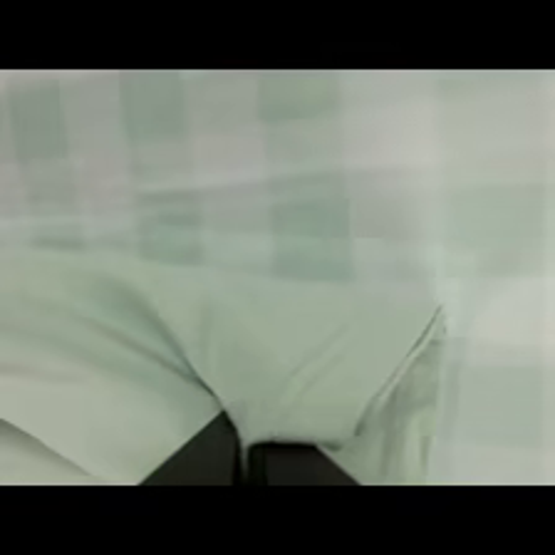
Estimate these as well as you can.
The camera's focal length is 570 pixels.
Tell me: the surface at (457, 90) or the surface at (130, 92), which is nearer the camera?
the surface at (457, 90)
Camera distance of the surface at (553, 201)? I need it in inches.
9.2 inches
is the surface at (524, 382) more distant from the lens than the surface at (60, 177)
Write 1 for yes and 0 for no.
0
